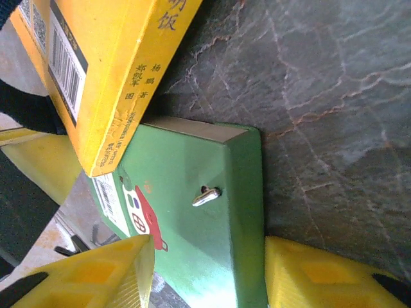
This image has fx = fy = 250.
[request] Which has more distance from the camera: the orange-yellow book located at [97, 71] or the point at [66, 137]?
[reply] The point at [66, 137]
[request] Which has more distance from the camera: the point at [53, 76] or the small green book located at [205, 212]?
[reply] The point at [53, 76]
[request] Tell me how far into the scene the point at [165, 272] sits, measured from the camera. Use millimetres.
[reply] ~124 mm
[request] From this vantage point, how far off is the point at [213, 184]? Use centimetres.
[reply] ~7.4 cm
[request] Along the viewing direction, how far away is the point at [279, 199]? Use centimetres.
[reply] ~7.9 cm
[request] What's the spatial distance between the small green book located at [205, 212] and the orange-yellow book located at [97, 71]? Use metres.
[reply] ~0.057 m
